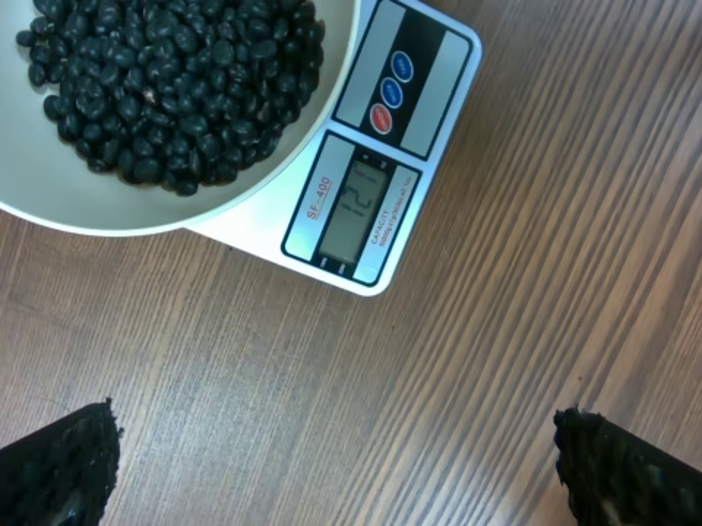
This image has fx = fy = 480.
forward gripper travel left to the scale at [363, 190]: 17.3 centimetres
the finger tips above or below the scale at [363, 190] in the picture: below
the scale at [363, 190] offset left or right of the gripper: 0.8 centimetres to the right
